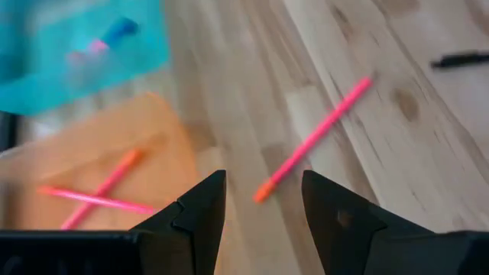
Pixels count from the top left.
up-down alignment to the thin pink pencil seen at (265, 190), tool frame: 2.9 inches down.
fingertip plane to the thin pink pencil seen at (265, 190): 4.6 inches.
